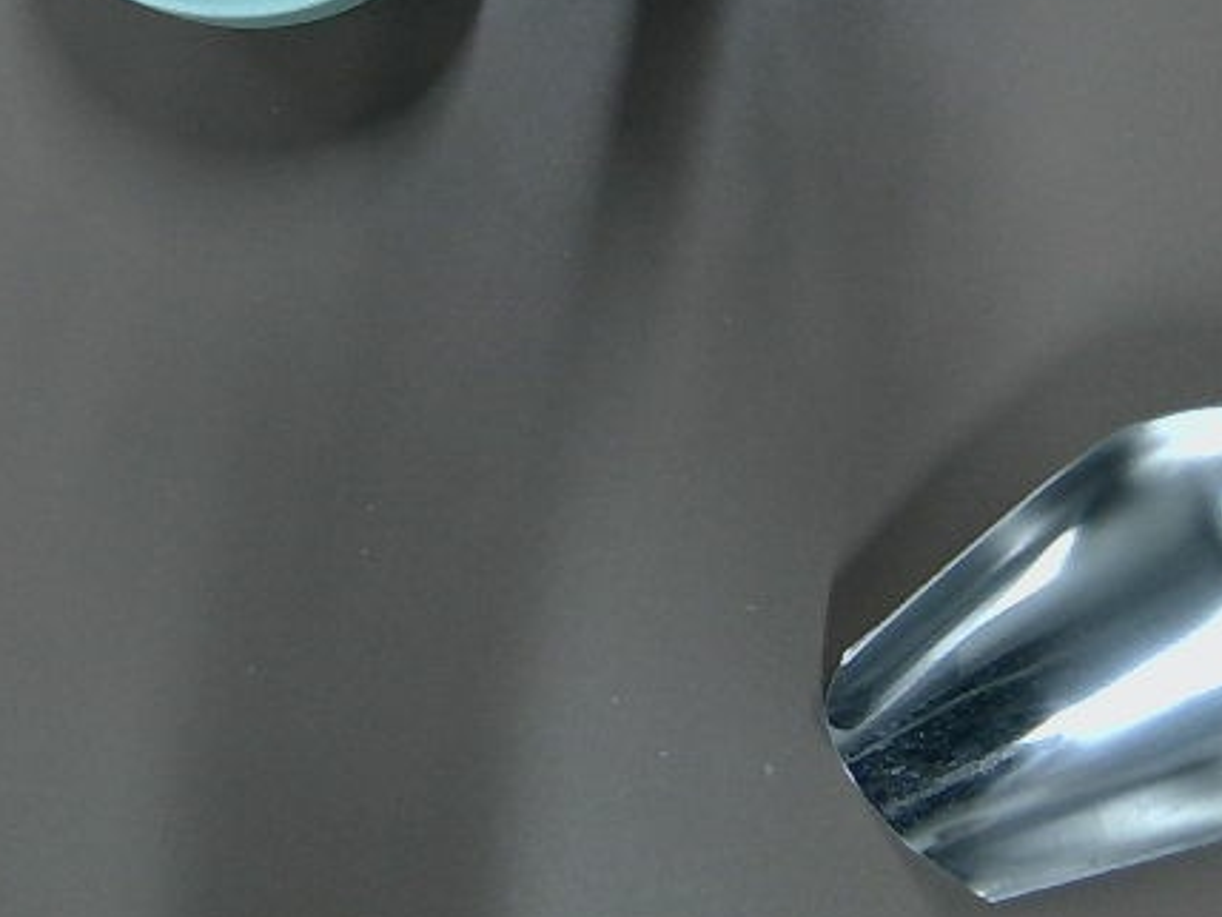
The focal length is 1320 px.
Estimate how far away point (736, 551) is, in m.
0.35
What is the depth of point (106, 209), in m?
0.37
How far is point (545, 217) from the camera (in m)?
0.36
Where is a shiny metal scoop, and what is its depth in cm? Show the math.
Location: (1140, 679)
Opposite edges: (1071, 467), (1178, 851)
Size in the image = sqrt((1178 - 1071)**2 + (851 - 467)**2) = 399 px
Real size ~ 9.6 cm
Depth = focal length * real size / size in the image = 1320 * 9.6 / 399 = 31.8 cm
